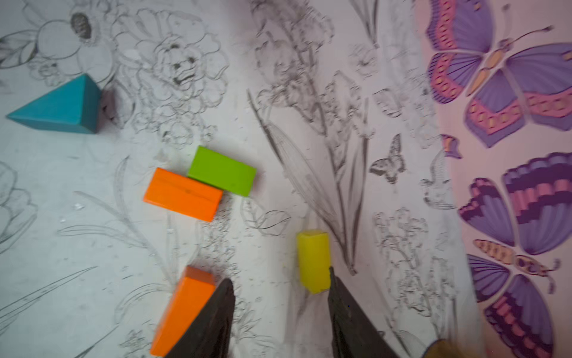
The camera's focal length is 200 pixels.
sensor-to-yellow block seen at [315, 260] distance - 0.230 meters
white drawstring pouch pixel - No white drawstring pouch in view
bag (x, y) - Bag not found
